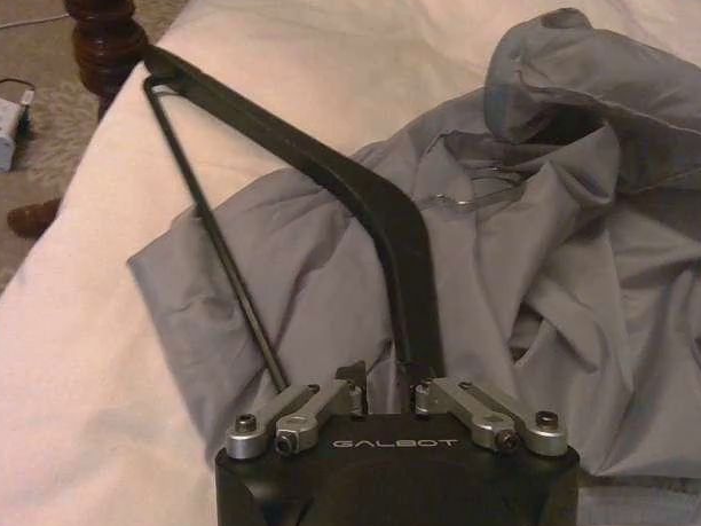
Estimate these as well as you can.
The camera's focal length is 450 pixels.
3D dist the grey cloth seen at (538,279) to the spot at (302,139): 179 millimetres
the grey cloth seen at (538,279) depth estimate: 276 millimetres
the spot at (261,319) depth (from camera): 241 millimetres
direct distance the spot at (261,319)–the spot at (559,119): 246 millimetres
sensor-to-spot at (646,416) distance: 239 millimetres
estimated depth of the spot at (456,106): 348 millimetres
